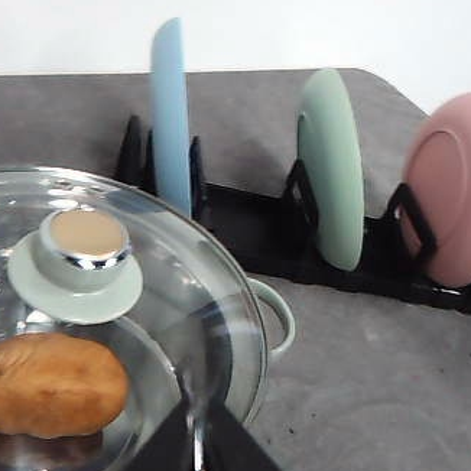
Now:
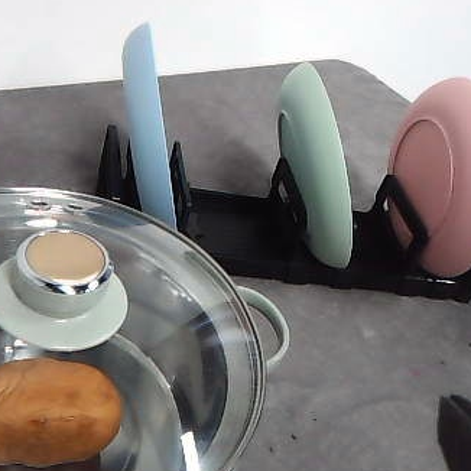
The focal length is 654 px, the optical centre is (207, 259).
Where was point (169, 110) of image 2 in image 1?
[191, 106]
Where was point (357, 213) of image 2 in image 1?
[368, 218]
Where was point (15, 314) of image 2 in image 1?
[35, 285]
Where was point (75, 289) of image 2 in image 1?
[95, 264]
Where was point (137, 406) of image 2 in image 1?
[142, 387]
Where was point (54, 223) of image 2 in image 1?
[74, 204]
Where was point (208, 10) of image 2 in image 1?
[235, 11]
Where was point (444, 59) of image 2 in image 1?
[464, 76]
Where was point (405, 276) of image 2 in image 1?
[411, 284]
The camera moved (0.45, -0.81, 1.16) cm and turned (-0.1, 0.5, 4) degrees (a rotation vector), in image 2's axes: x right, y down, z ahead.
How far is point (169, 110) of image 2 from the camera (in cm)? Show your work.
Same point in image 1: (191, 106)
Lens distortion: small
Corrected for the turn = (191, 106) rotated by (0.1, -0.5, -4) degrees = (175, 106)
Shift in x = 175 - 169 = 6 px, too small to triangulate
Estimated depth ≈ 86.9 cm
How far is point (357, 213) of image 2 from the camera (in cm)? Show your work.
Same point in image 1: (368, 218)
Lens distortion: small
Corrected for the turn = (368, 218) rotated by (0.1, -0.5, -4) degrees = (359, 206)
Shift in y = 206 - 213 = -7 px, too small to triangulate
Estimated depth ≈ 77.0 cm
